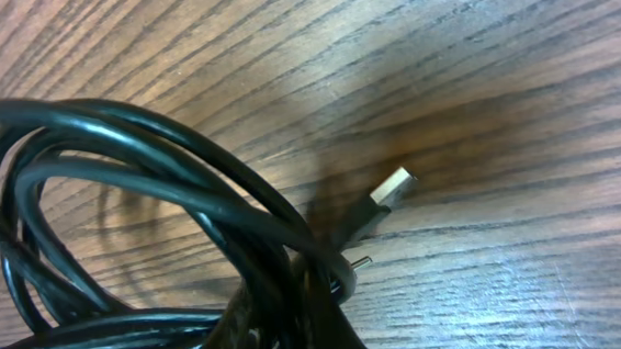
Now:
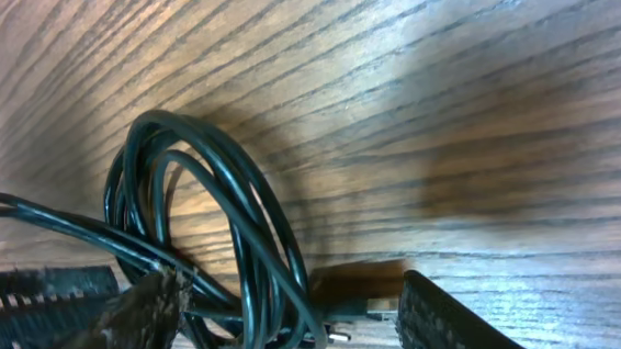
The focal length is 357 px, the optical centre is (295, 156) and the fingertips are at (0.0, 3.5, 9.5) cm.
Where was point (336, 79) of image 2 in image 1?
[316, 55]
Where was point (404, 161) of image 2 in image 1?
[392, 135]
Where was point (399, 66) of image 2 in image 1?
[380, 36]
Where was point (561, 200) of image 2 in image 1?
[552, 159]
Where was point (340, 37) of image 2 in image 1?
[318, 11]
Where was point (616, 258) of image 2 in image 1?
[611, 213]
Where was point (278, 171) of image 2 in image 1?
[259, 159]
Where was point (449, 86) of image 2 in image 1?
[433, 51]
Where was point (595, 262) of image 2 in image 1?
[591, 220]
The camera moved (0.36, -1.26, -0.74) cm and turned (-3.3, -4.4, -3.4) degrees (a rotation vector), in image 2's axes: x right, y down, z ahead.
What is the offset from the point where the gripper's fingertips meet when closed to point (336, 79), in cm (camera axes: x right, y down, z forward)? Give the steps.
Same point in image 1: (316, 55)
Lens distortion: small
Without the rotation = (316, 55) rotated by (3.3, 4.4, 3.4) degrees = (351, 34)
Shift in y = 34 - 79 = -45 px
Pixels from centre = 34 - 156 = -122 px
Depth = (focal length * move down - pixels from centre * move ahead) / shift = (357 * (-1.26) - (-122) * (-0.74)) / (-45) = (-449.82 - 90.28) / (-45) = -540.1 / (-45) = 12.0 cm
Right of the camera = (x - centre x) * depth / focal length = (336 - 295) * 12.0 / 357 = 1.4 cm
Down from the camera = (y - centre y) * depth / focal length = (79 - 156) * 12.0 / 357 = -2.6 cm
From the fingertips = (right, down, depth) - fingertips = (1.4, -2.6, 12.0) - (0.0, 3.5, 9.5) = (1.4, -6.1, 2.5) cm
Between the fingers? no
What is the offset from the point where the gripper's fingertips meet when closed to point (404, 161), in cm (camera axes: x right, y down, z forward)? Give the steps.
Same point in image 1: (392, 135)
Lens distortion: small
Without the rotation = (392, 135) rotated by (3.3, 4.4, 3.4) degrees = (424, 120)
Shift in y = 120 - 161 = -41 px
Pixels from centre = 120 - 156 = -36 px
Depth = (focal length * move down - pixels from centre * move ahead) / shift = (357 * (-1.26) - (-36) * (-0.74)) / (-41) = (-449.82 - 26.64) / (-41) = -476.46 / (-41) = 11.6 cm
Right of the camera = (x - centre x) * depth / focal length = (404 - 295) * 11.6 / 357 = 3.5 cm
Down from the camera = (y - centre y) * depth / focal length = (161 - 156) * 11.6 / 357 = 0.2 cm
From the fingertips = (right, down, depth) - fingertips = (3.5, 0.2, 11.6) - (0.0, 3.5, 9.5) = (3.5, -3.3, 2.1) cm
Between the fingers? no
